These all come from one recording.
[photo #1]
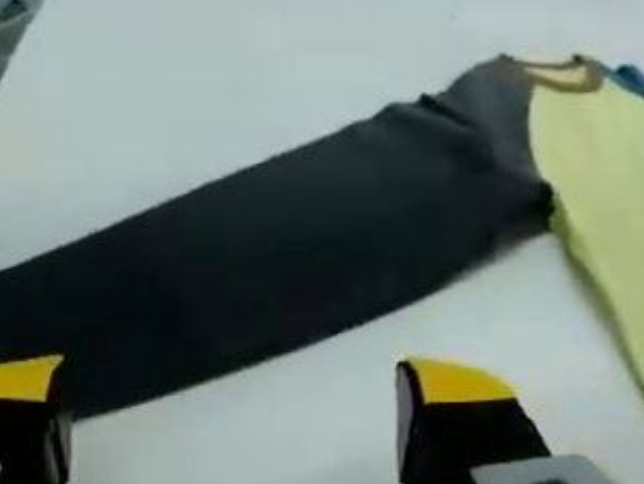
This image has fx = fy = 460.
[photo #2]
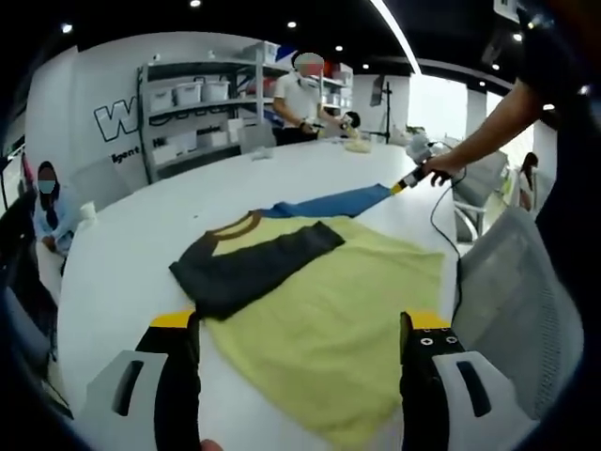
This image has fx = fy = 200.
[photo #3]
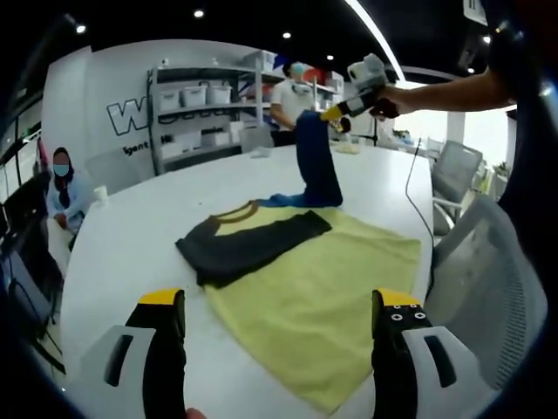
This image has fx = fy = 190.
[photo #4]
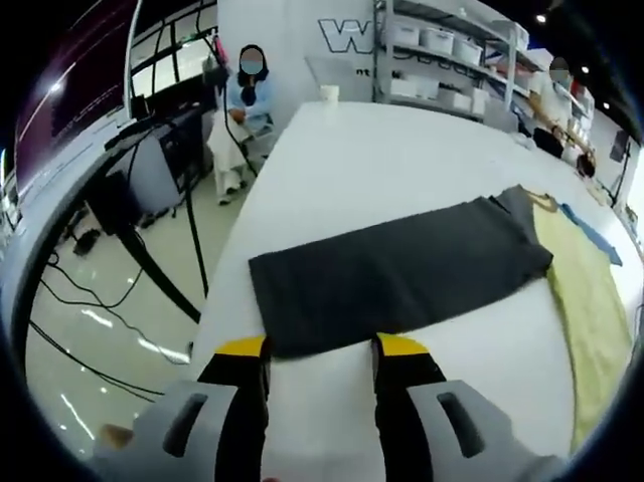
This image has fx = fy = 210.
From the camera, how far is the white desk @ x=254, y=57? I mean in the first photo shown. about 0.357 m
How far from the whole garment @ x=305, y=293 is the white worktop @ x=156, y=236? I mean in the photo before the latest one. about 0.358 m
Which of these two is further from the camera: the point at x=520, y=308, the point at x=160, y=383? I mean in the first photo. the point at x=520, y=308
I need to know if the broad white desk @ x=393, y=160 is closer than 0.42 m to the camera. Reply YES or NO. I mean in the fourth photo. YES
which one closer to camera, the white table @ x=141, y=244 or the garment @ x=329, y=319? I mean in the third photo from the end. the garment
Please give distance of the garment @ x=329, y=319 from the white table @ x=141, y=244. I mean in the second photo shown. about 0.449 m
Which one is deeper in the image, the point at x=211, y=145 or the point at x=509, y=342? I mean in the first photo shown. the point at x=211, y=145
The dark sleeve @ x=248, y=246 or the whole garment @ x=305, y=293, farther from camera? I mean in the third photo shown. the dark sleeve
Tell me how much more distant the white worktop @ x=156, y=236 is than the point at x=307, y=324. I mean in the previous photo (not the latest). about 0.167 m
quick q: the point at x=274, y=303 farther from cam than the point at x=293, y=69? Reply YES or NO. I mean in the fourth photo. NO
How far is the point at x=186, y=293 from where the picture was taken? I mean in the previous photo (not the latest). about 0.233 m
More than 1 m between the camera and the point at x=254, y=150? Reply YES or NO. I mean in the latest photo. YES
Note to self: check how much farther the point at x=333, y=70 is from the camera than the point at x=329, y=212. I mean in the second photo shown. about 3.449 m
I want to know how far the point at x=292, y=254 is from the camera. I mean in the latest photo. about 0.178 m
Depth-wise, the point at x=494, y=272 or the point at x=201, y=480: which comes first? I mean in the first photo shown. the point at x=201, y=480
